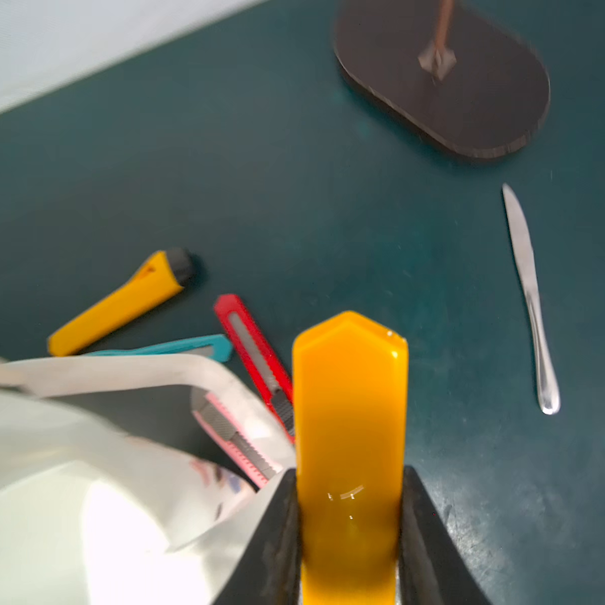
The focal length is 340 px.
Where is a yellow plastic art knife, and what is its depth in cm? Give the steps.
Pixel: (349, 354)
Edges: (297, 458), (403, 458)
Size in the image = 403 - 297 = 106 px
Actual size ≈ 2.5 cm
Depth = focal length × actual size / size in the image = 340 × 2.5 / 106 = 8.0 cm
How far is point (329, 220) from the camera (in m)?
0.328
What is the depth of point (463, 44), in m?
0.324
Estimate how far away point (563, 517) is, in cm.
27.5
